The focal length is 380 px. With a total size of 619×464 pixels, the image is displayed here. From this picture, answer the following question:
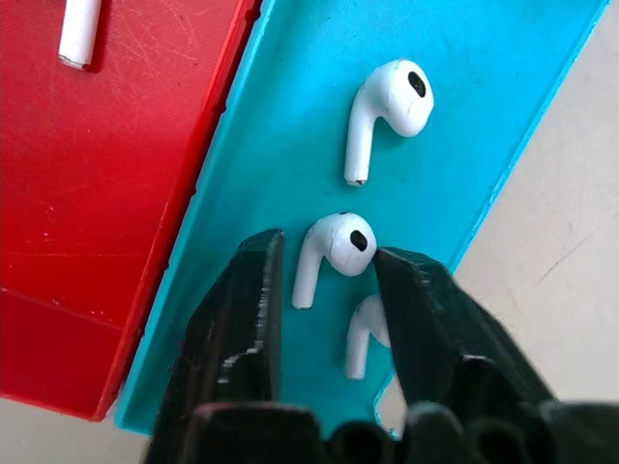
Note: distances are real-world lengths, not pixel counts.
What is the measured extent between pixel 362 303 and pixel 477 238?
1.76 inches

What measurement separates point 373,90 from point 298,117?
0.020 meters

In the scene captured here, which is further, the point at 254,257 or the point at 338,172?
the point at 338,172

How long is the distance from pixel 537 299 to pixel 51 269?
0.154 metres

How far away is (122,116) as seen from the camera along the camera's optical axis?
9.9 cm

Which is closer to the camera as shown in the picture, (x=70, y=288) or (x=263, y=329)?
(x=263, y=329)

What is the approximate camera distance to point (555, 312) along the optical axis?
132mm

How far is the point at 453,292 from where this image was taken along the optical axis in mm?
74

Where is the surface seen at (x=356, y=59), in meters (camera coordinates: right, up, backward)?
(0.013, 0.045, -0.100)

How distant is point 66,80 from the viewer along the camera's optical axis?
9.6 centimetres

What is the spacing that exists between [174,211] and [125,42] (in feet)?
0.156

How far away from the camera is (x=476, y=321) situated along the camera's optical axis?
0.224ft

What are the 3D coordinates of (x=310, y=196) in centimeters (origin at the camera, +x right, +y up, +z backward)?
(0.2, 1.0, -10.6)

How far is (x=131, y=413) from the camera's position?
93mm

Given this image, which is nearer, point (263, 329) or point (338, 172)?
point (263, 329)

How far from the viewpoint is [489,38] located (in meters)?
0.104

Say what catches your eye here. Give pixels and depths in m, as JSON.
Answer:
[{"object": "teal tray", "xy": [464, 127], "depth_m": 0.108}, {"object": "earbud", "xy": [334, 246], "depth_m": 0.096}]

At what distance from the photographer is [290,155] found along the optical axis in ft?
0.333
